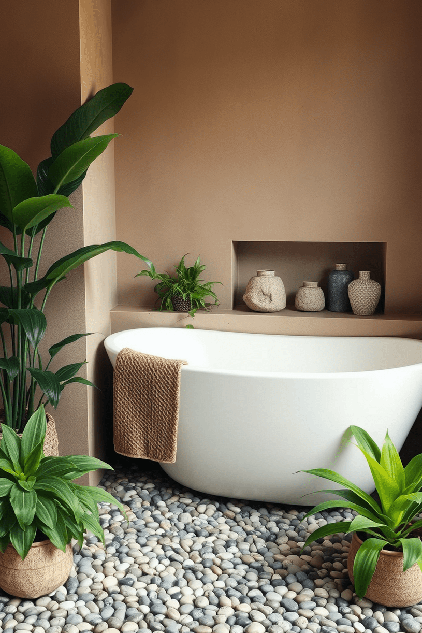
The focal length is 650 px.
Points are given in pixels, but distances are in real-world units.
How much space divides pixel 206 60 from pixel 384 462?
2152 mm

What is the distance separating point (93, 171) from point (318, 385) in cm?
143

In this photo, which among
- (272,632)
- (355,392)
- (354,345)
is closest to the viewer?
(272,632)

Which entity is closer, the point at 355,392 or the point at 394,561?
the point at 394,561

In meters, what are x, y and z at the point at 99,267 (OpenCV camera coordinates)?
(-0.52, -0.23, 3.05)

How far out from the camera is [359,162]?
323cm

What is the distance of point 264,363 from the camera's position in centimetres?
319

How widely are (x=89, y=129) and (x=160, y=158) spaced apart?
0.95m

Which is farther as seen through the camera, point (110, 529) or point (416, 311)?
point (416, 311)

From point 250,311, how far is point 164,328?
475 millimetres

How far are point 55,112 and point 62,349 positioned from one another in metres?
0.99

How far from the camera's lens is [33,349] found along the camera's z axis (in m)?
2.64

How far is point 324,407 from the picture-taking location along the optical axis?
7.99ft

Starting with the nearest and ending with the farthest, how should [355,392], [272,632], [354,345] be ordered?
[272,632] < [355,392] < [354,345]

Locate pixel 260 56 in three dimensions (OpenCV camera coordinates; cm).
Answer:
(24, -127, 322)

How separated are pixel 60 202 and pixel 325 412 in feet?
4.00

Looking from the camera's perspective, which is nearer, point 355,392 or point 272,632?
point 272,632

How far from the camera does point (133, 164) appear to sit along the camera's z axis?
3384 mm

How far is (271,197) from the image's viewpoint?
3.32 meters

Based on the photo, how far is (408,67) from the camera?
3.11 meters

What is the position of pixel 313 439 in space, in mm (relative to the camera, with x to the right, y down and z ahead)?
(394, 470, 2478)

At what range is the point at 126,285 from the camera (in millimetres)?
3446

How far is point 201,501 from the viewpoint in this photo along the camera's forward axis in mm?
2771
